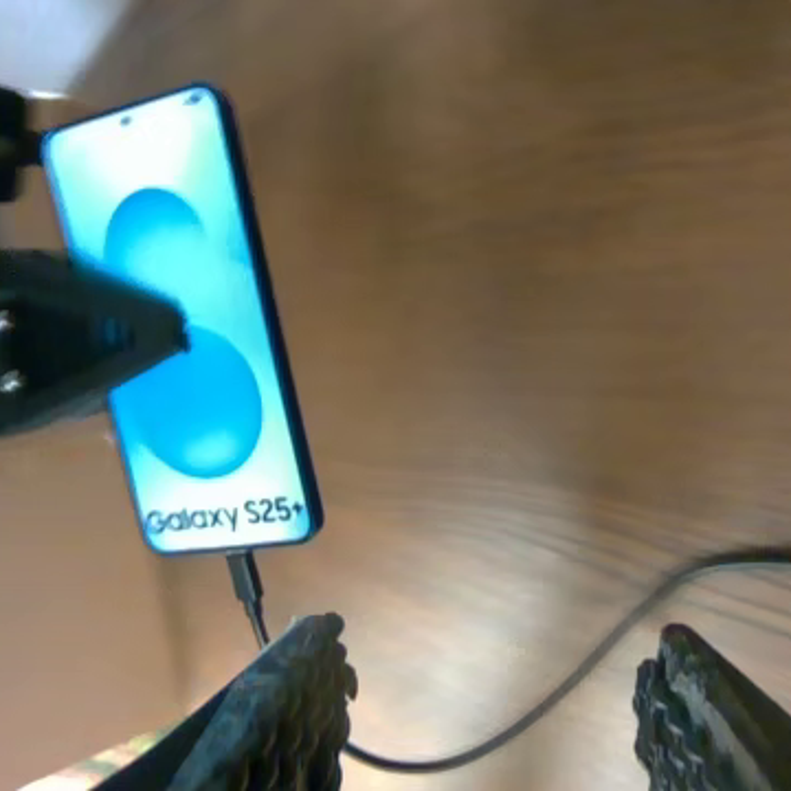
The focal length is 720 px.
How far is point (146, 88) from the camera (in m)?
0.667
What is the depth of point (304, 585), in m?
0.585
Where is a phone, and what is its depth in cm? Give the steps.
Pixel: (143, 163)
Edges: (130, 107), (231, 548)
Span in the image = sqrt((231 - 130)^2 + (548 - 107)^2) = 452 px
Physical span ≈ 15.8 cm
Depth = focal length * physical span / span in the image = 720 * 15.8 / 452 = 25.2 cm
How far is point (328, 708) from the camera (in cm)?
9.0
